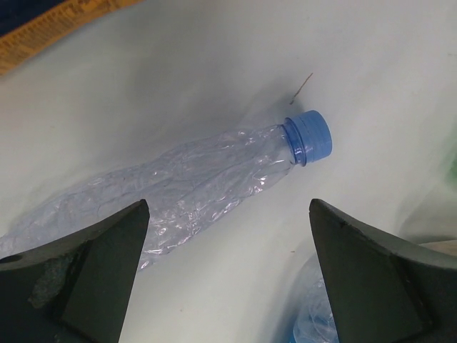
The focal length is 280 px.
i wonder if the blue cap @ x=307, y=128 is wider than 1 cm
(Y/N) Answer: Y.
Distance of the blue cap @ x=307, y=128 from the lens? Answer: About 17.3 cm.
